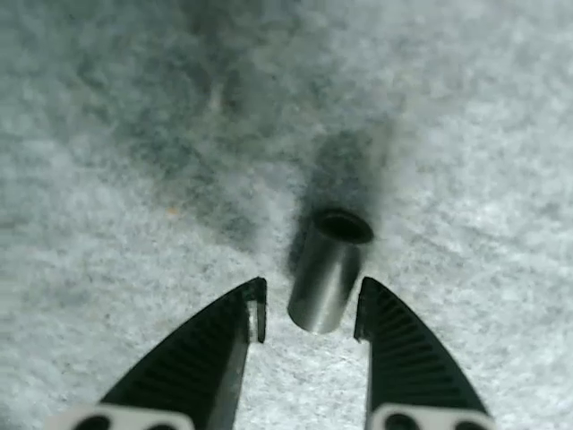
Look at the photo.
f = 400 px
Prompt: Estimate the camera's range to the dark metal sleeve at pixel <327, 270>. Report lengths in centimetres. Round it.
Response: About 10 cm

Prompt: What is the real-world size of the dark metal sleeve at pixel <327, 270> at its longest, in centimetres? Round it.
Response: About 4 cm

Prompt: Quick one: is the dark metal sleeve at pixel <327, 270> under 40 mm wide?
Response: Yes

